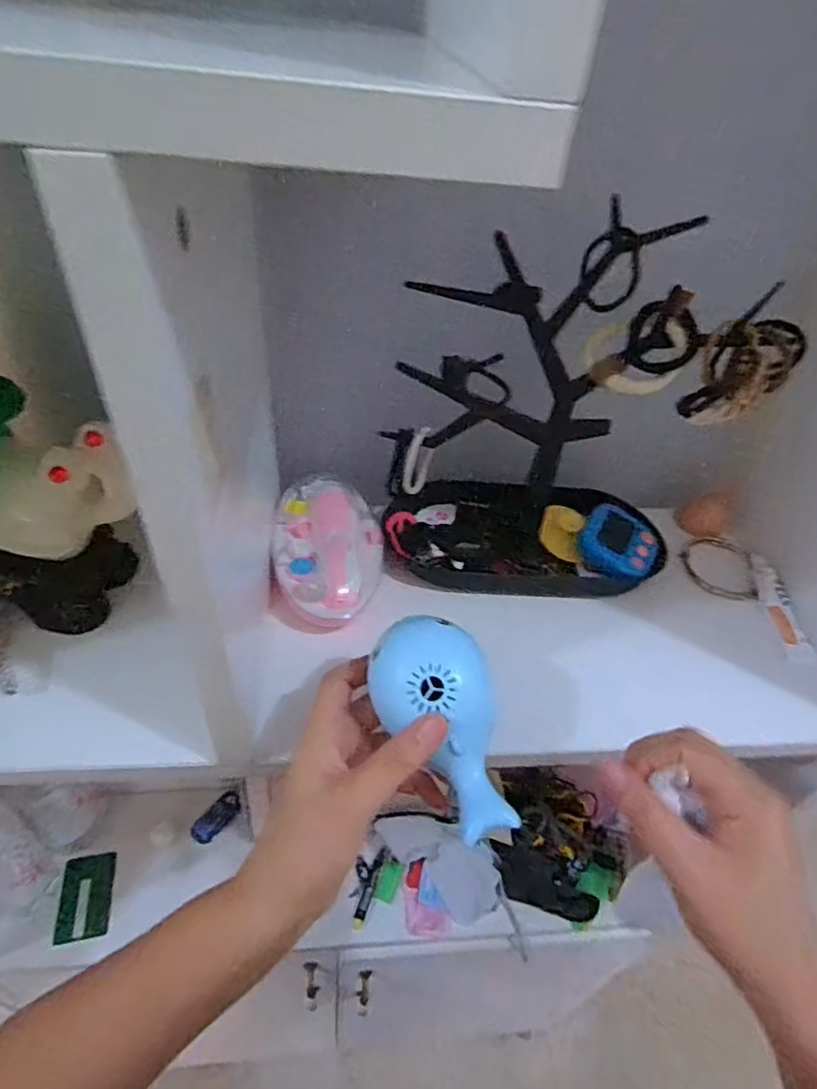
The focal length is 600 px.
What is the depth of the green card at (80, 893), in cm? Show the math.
Opposite edges: (91, 854), (77, 942)
Real size: about 9.8 cm
Apparent size = sqrt((91 - 77)^2 + (942 - 854)^2) = 89 px
Distance from the camera = focal length * real size / apparent size = 600 * 9.8 / 89 = 66.1 cm
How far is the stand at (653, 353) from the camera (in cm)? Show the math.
Opposite edges: (397, 363), (799, 363)
Real size: about 29.2 cm
Apparent size = 799 - 397 = 402 px
Distance from the camera = focal length * real size / apparent size = 600 * 29.2 / 402 = 43.6 cm
